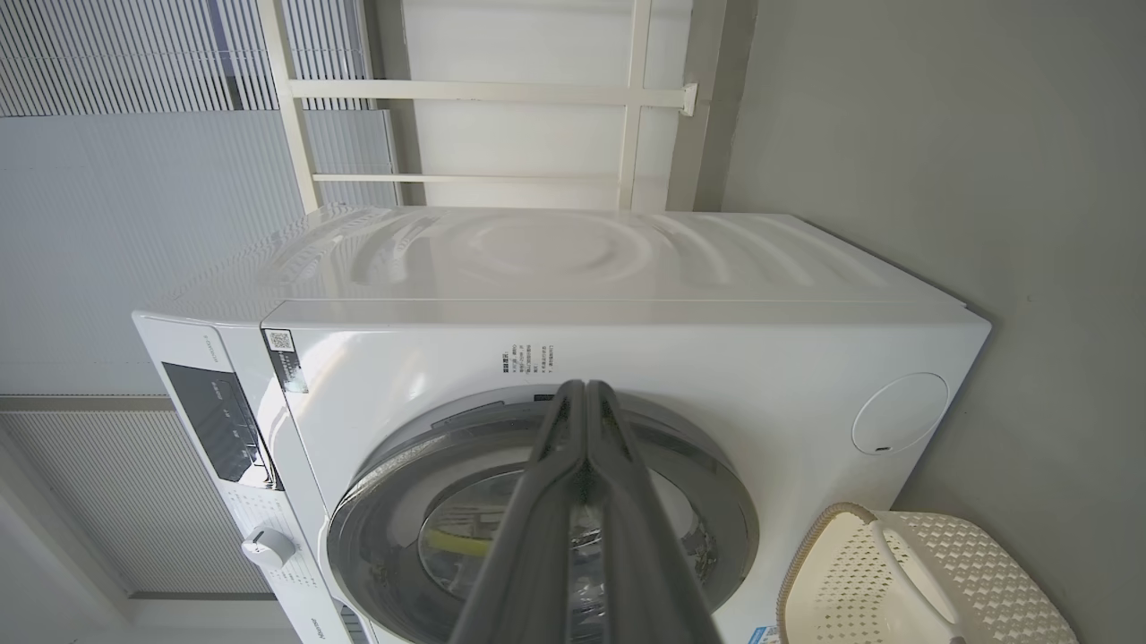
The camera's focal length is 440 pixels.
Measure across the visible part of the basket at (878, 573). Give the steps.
Real span ≈ 21.6 cm
Edges: (788, 573), (1026, 573)
Span in pixels = 1026 − 788 = 238 px
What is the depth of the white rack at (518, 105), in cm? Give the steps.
Real span ≈ 90.9 cm
Edges: (279, 105), (694, 105)
Span in pixels = 694 − 279 = 415 px
Depth = focal length × real span ÷ span in pixels = 440 × 90.9 ÷ 415 = 96.4 cm
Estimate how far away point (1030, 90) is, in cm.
35.1
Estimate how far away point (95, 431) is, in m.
1.411
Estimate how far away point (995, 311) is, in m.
0.395
